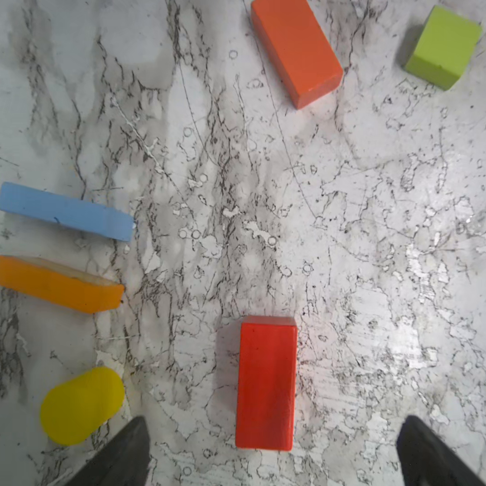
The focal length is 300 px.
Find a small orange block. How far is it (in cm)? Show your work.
Pixel: (293, 38)
Edge pixels: (270, 56), (321, 30)
Size in pixels = √((321 − 270)² + (56 − 30)²) = 57 px
True size ≈ 3.2 cm
Depth = focal length × true size ÷ size in pixels = 300 × 3.2 ÷ 57 = 16.8 cm
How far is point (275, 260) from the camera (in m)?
0.187
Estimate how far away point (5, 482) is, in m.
0.187
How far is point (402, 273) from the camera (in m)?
0.185
